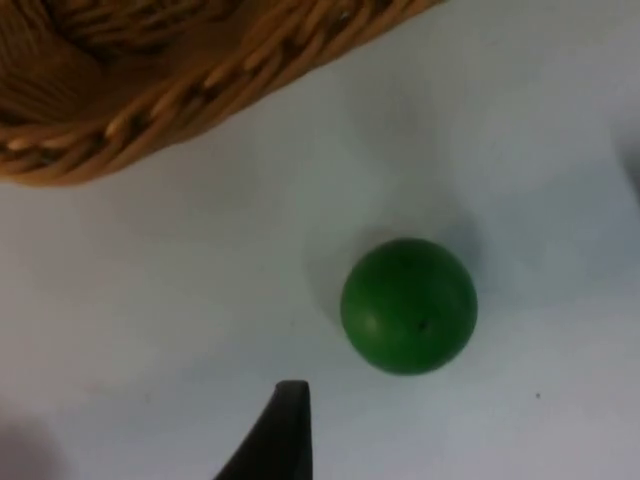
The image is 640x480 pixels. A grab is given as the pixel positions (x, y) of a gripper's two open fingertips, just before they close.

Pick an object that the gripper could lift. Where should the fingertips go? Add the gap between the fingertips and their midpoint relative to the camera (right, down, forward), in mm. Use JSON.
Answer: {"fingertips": [[347, 383], [446, 216]], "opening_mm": 67, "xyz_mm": [25, 17, 212]}

